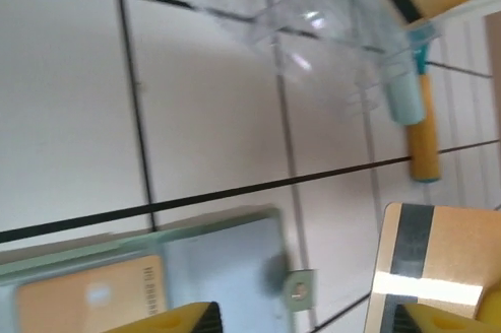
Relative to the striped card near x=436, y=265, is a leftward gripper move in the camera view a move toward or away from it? away from
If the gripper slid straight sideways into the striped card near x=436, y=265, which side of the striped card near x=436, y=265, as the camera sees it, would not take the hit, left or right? right
